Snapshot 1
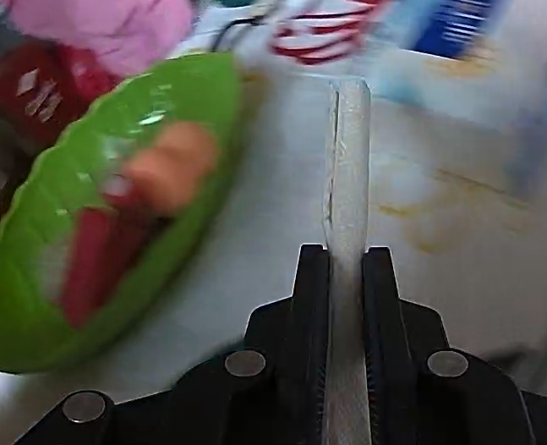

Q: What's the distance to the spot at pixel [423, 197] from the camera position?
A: The image puts the spot at pixel [423, 197] at a depth of 9.0 inches.
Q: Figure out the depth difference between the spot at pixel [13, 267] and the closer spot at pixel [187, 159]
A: The depth of the spot at pixel [13, 267] minus the depth of the spot at pixel [187, 159] comes out to 2.9 inches.
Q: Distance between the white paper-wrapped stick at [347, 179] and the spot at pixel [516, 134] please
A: A straight line from the white paper-wrapped stick at [347, 179] to the spot at pixel [516, 134] would be 3.2 inches long.
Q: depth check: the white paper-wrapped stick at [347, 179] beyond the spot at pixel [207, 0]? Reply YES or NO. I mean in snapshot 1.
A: NO.
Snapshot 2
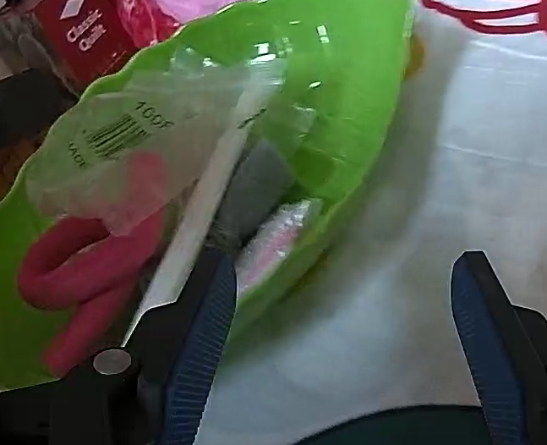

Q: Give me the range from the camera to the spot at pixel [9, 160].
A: The spot at pixel [9, 160] sits 78.9 inches from the camera.
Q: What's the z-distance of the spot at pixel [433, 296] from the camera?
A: In this image, the depth of the spot at pixel [433, 296] is roughly 6.7 inches.
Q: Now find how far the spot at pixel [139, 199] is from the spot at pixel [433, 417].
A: distance from the spot at pixel [433, 417] to the spot at pixel [139, 199] is roughly 4.9 inches
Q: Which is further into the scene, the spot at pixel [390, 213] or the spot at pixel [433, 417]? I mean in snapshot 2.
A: Of the spot at pixel [390, 213] and the spot at pixel [433, 417], the more distant from the viewpoint is the spot at pixel [390, 213].
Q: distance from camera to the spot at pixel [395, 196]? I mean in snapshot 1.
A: The camera is separated from the spot at pixel [395, 196] by 9.4 inches.
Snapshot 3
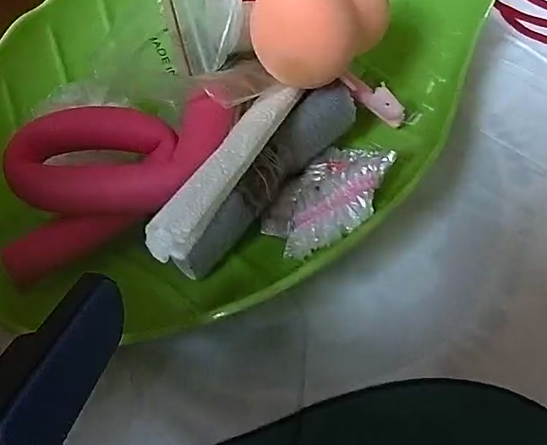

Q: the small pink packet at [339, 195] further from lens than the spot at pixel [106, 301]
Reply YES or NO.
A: YES.
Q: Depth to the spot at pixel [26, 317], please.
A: Judging by eye, the spot at pixel [26, 317] is 6.0 inches from the camera.
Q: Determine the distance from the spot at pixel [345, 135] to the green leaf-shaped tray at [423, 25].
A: In the real scene, the spot at pixel [345, 135] and the green leaf-shaped tray at [423, 25] are separated by 2.5 inches, point to point.
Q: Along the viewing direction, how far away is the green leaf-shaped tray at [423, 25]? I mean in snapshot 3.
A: Seen from the camera, the green leaf-shaped tray at [423, 25] lies at a depth of 8.1 inches.
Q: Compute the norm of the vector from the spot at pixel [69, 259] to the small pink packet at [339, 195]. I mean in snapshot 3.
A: The spot at pixel [69, 259] and the small pink packet at [339, 195] sit about 3.6 inches from each other.
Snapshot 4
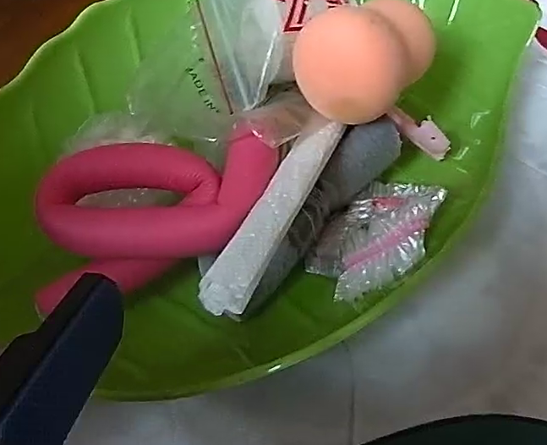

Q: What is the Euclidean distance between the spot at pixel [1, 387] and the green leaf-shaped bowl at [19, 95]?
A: Measured in 3D, the distance from the spot at pixel [1, 387] to the green leaf-shaped bowl at [19, 95] is 5.9 inches.
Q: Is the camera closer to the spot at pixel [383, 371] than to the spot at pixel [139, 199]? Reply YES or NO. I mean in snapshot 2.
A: YES.
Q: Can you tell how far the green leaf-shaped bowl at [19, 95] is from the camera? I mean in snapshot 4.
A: Relative to the camera, the green leaf-shaped bowl at [19, 95] sits at a depth of 7.5 inches.
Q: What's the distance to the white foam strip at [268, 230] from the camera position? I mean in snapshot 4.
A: The range from the camera to the white foam strip at [268, 230] is 5.3 inches.
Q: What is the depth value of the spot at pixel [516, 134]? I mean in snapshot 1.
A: The depth of the spot at pixel [516, 134] is 7.0 inches.
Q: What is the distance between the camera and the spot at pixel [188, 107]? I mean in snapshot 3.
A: The camera is separated from the spot at pixel [188, 107] by 6.5 inches.
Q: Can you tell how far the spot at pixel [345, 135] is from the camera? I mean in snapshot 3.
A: The image puts the spot at pixel [345, 135] at a depth of 7.8 inches.
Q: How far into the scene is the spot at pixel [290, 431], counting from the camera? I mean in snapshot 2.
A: The spot at pixel [290, 431] sits 6.5 inches from the camera.
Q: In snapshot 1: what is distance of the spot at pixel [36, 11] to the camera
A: Seen from the camera, the spot at pixel [36, 11] lies at a depth of 65.3 inches.
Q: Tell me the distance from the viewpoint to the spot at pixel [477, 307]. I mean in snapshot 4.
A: Relative to the camera, the spot at pixel [477, 307] sits at a depth of 6.7 inches.
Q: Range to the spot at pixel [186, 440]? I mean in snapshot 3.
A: The z-distance from the camera to the spot at pixel [186, 440] is 6.1 inches.
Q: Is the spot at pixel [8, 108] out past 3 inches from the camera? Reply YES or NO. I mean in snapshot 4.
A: YES.
